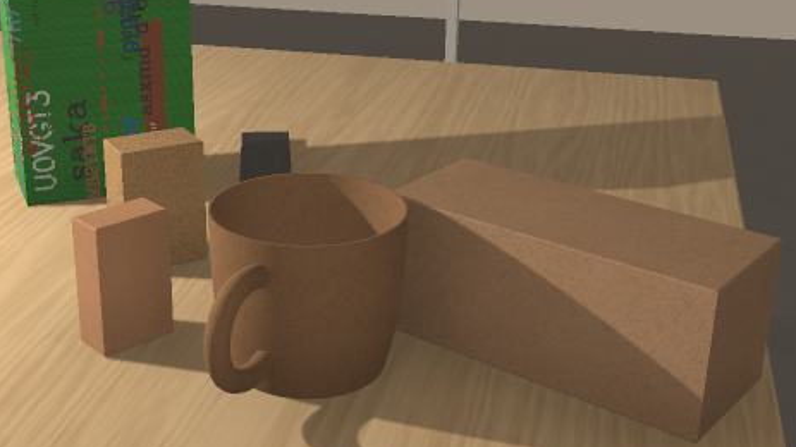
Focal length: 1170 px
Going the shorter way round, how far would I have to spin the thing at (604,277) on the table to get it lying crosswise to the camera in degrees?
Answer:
37
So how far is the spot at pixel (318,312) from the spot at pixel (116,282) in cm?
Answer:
10.1
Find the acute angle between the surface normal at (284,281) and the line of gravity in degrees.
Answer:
89
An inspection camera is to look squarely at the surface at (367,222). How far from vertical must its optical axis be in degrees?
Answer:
88
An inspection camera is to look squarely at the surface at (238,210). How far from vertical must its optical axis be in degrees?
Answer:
89
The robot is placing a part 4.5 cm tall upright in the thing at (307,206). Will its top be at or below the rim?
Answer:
yes
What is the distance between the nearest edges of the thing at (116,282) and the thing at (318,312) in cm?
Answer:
2.5
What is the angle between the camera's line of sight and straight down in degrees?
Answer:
68
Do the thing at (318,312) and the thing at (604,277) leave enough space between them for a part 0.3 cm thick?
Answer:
yes
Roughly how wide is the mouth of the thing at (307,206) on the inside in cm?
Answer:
8.2
